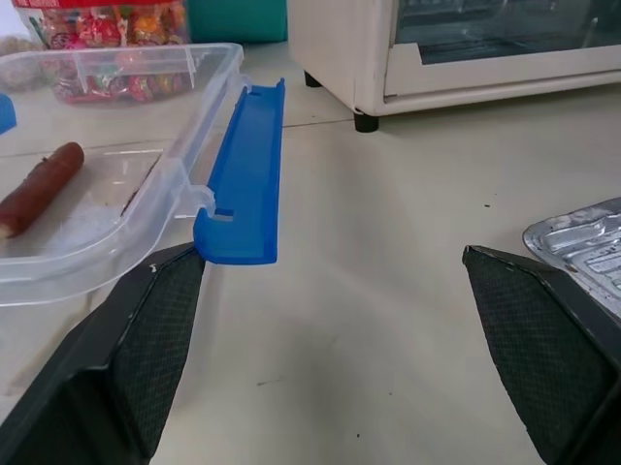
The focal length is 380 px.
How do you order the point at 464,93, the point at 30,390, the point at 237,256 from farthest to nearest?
the point at 464,93 → the point at 237,256 → the point at 30,390

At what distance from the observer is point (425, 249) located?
181 millimetres

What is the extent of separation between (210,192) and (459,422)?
10.3cm

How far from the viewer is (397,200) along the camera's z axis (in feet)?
0.707

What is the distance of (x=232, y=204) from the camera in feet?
0.376

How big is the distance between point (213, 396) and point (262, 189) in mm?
70

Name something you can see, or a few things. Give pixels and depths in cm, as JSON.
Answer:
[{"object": "red-brown sausage", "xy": [40, 185], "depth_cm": 20.5}]

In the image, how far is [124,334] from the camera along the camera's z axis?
0.061m

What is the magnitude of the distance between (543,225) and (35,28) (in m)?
0.413

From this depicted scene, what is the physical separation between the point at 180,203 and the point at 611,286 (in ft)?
0.563

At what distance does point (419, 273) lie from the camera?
16.8 centimetres

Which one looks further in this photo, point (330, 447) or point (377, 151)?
point (377, 151)

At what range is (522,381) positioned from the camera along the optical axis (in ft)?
0.247

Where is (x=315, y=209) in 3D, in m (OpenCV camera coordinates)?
(0.003, -0.013, 0.208)

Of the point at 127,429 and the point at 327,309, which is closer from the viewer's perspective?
the point at 127,429

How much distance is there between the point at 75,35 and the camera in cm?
32.7

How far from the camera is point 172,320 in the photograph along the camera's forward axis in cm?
7.8

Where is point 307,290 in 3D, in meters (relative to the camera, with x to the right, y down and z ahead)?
(-0.001, 0.024, 0.161)
